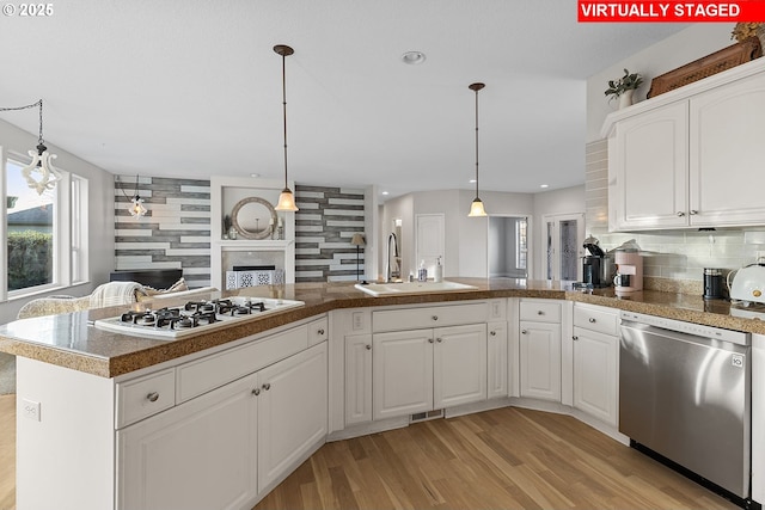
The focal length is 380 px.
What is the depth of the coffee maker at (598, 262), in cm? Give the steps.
Edges: (594, 237), (594, 288)
True span: about 36.3 cm
Span in the image = 288 - 237 = 51 px
Depth = focal length * true span / span in the image = 380 * 36.3 / 51 = 270.5 cm
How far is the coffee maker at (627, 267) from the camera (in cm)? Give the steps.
Edges: (628, 249), (629, 294)
True span: about 30.5 cm
Span in the image = sqrt((629 - 628)^2 + (294 - 249)^2) = 45 px
Depth = focal length * true span / span in the image = 380 * 30.5 / 45 = 257.6 cm
